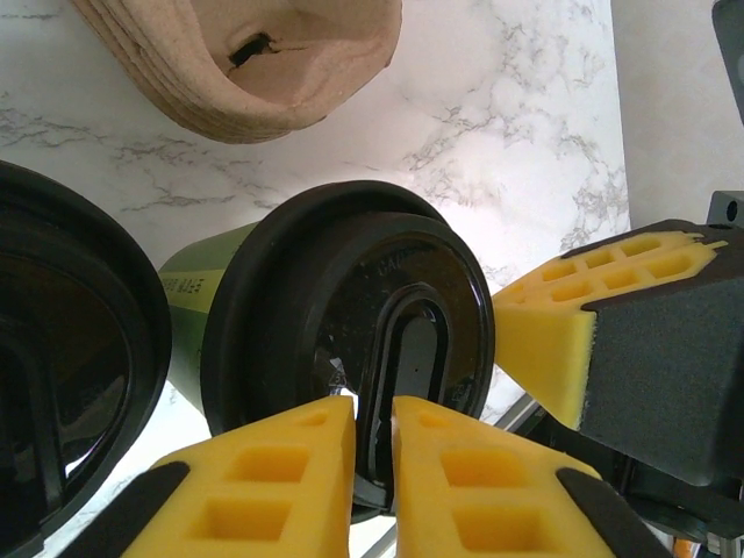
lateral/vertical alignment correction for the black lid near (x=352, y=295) left: 0.2 inches, up: 0.8 inches
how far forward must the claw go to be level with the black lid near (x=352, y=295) 0.7 inches
